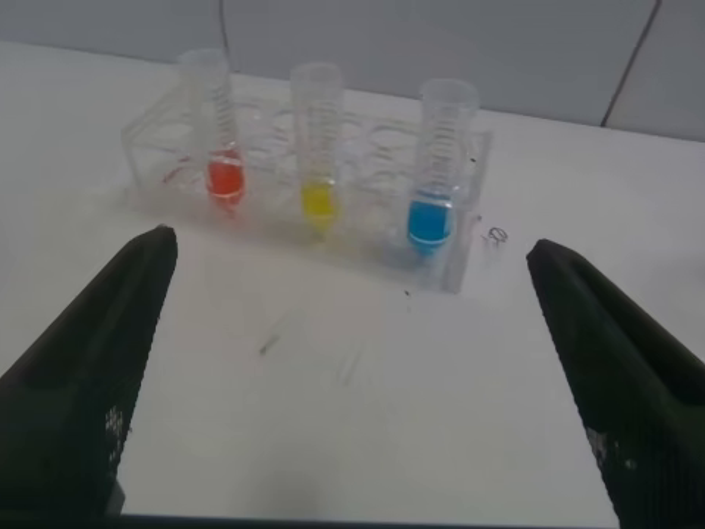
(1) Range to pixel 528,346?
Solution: ~0.290 meters
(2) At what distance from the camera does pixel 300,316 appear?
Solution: ~0.298 meters
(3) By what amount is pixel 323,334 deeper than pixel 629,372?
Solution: ~0.203 meters
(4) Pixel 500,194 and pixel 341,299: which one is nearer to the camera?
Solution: pixel 341,299
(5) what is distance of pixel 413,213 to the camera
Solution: ~0.298 meters
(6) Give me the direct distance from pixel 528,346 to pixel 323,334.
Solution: ~0.121 meters
